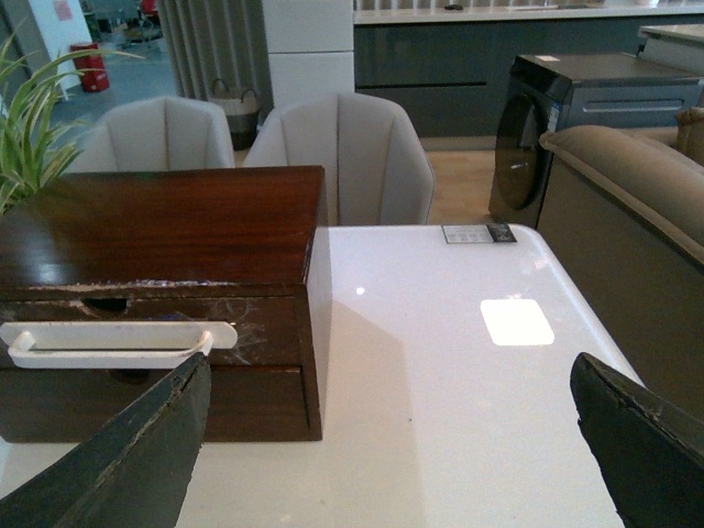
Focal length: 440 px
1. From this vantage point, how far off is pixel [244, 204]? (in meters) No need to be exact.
0.47 meters
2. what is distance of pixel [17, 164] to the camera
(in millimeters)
630 millimeters
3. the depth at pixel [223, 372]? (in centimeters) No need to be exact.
39 centimeters
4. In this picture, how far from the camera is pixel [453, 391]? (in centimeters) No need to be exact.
53 centimeters
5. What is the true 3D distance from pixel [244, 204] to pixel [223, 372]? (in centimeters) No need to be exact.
18 centimeters
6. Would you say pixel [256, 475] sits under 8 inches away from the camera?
no
